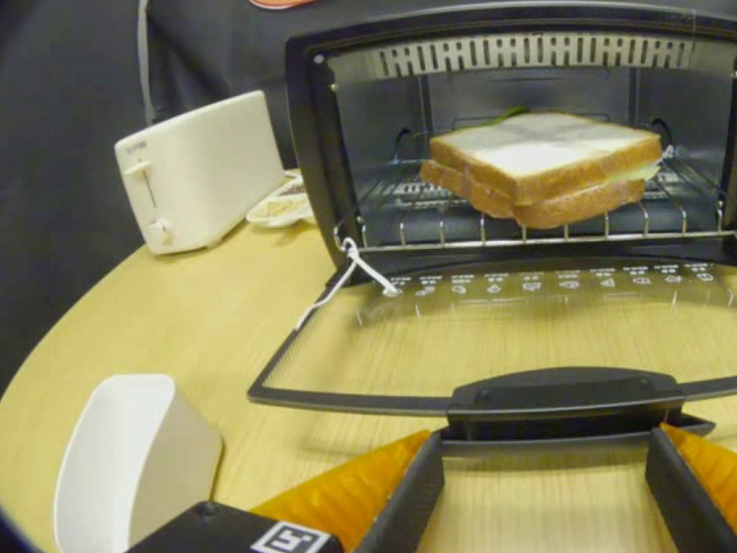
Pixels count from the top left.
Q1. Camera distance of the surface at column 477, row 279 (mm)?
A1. 275 millimeters.

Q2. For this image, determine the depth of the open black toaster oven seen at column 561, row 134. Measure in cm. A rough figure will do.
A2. 20 centimeters.

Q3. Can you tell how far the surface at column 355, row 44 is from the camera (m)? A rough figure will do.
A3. 0.20 meters.

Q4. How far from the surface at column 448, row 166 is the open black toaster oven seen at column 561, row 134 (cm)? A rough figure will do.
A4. 7 centimeters.

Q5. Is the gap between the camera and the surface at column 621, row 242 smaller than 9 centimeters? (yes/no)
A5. No.

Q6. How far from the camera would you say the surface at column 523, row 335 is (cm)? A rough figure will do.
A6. 21 centimeters.

